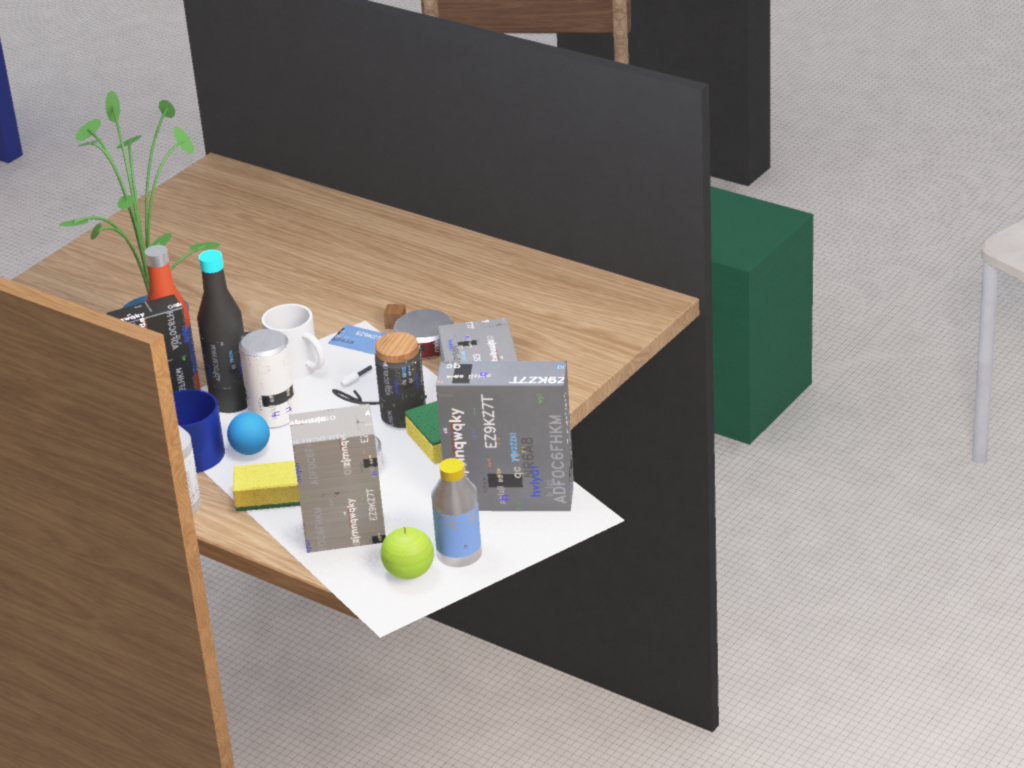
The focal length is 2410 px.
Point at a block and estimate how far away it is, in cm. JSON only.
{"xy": [393, 314], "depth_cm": 341.6}
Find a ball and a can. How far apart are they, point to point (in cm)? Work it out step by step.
Ball: at (248, 433), depth ≈ 315.2 cm
Can: at (268, 376), depth ≈ 318.8 cm
Offset in the image plane ≈ 7.8 cm
Depth offset = 318.8 - 315.2 = 3.6 cm
Distance = √(offset in the image plane² + depth offset²) = √(7.8² + 3.6²) = 8.6 cm
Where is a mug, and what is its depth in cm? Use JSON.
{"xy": [297, 336], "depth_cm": 329.9}
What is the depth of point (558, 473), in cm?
301.0
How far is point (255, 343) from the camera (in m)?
3.190
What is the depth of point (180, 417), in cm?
320.9
